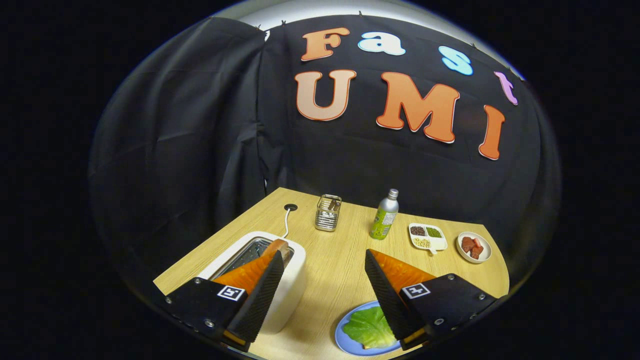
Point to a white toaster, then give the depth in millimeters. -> (295, 260), 214 mm
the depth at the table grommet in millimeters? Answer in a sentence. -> The camera depth at the table grommet is 633 mm.
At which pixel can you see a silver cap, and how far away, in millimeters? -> (393, 193), 442 mm
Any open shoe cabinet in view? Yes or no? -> No
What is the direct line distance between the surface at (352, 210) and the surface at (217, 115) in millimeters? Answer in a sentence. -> The estimated distance from the surface at (217, 115) to the surface at (352, 210) is 803 mm.
